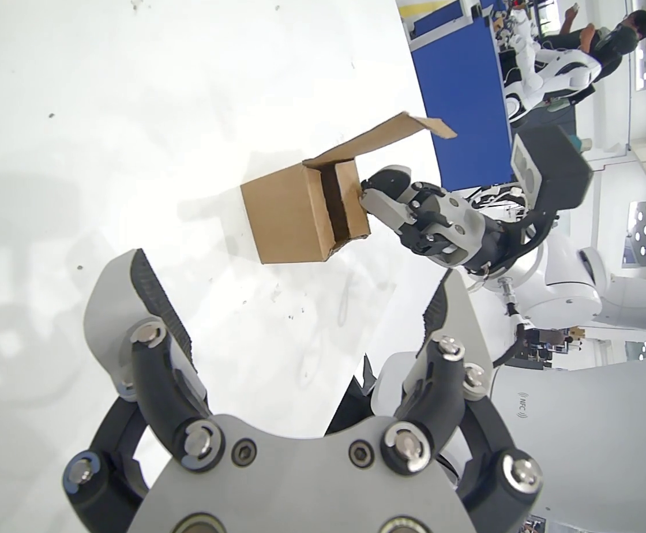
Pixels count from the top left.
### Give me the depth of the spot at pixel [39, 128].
It's roughly 138 millimetres from the lens.

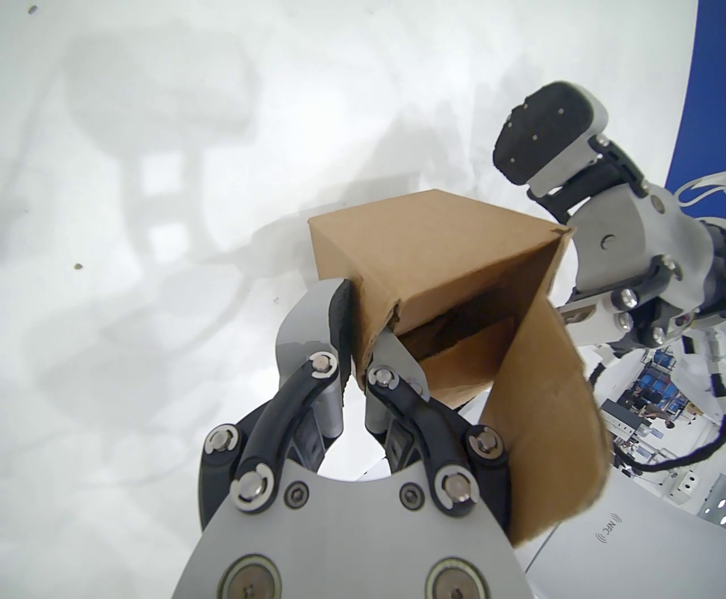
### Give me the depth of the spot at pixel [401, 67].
It's roughly 145 millimetres from the lens.

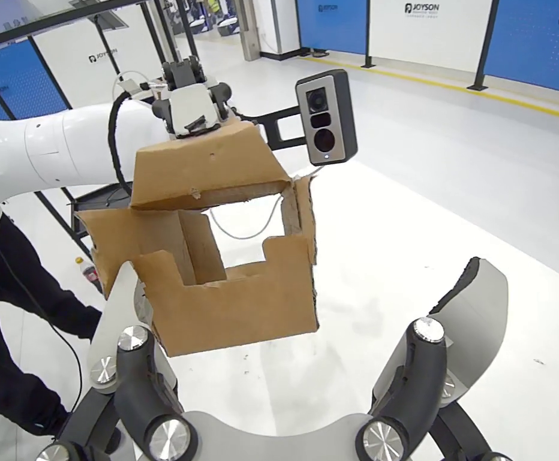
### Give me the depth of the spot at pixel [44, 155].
It's roughly 315 millimetres from the lens.

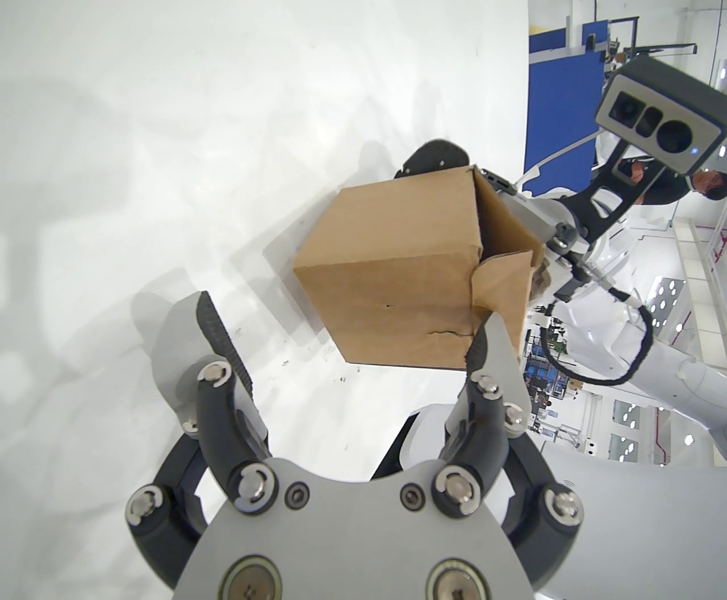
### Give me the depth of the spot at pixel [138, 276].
It's roughly 103 millimetres from the lens.

